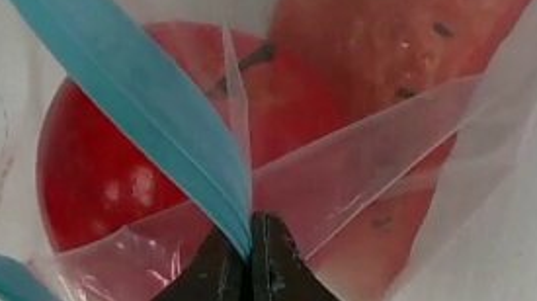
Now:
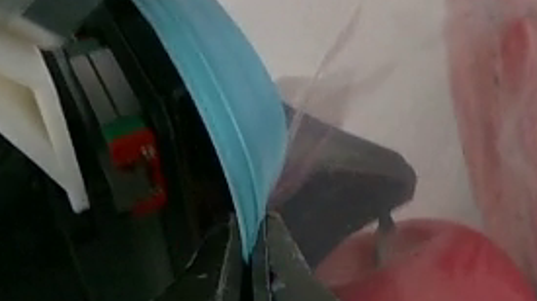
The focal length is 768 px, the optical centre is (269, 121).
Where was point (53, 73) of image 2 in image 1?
moved
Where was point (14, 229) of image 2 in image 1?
moved
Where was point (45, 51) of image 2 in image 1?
moved
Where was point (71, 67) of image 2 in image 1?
moved
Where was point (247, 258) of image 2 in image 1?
on the gripper
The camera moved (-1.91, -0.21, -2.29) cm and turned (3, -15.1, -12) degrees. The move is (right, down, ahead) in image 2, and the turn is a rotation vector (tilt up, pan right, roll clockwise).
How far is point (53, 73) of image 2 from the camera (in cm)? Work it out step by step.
In image 1: it moved, so can't triangulate
Depth ~ 13.8 cm
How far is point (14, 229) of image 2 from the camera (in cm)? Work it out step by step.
In image 1: it moved, so can't triangulate
Depth ~ 14.9 cm
